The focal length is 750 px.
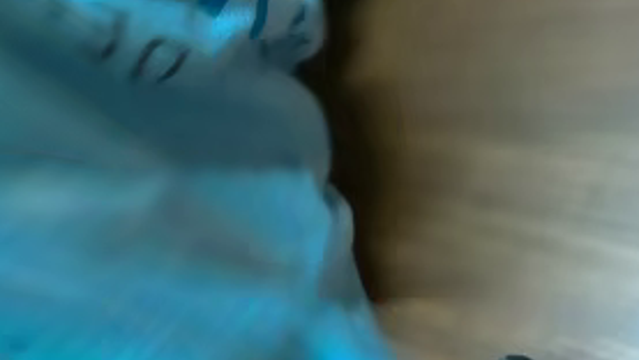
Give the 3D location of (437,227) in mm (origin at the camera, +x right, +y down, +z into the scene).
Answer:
(44, 17, 292)

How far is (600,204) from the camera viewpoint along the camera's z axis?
265 millimetres

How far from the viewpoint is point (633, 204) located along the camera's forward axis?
26.0 cm

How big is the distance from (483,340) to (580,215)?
54 millimetres

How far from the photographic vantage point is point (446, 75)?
307 millimetres

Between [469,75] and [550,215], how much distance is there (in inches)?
2.56

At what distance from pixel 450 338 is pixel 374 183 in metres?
0.07

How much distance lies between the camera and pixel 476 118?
0.29 metres

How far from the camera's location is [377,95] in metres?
0.32

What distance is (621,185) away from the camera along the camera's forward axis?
26.3 centimetres

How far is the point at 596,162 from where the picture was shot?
10.59 inches

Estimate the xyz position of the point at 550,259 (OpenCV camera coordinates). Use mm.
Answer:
(78, 27, 268)

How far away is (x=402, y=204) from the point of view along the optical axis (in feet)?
0.99

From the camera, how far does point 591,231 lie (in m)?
0.26

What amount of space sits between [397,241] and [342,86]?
0.247ft

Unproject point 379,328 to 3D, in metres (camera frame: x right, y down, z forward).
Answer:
(0.022, 0.056, 0.292)
